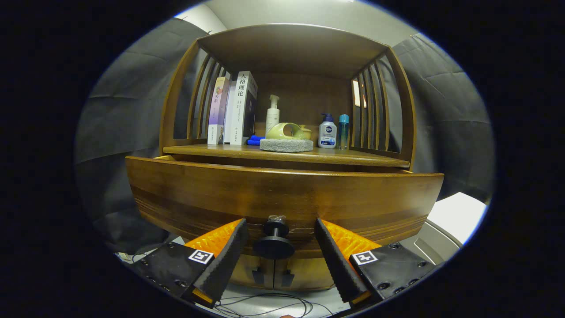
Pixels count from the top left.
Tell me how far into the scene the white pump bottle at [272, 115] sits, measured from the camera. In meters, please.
0.443 m.
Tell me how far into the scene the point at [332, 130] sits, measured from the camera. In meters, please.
0.468 m.
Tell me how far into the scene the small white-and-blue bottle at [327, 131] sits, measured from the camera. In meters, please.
0.468 m.
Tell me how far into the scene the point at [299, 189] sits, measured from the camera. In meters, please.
0.140 m.
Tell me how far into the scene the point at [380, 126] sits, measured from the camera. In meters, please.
0.343 m.
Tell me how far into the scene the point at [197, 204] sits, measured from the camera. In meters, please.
0.147 m.
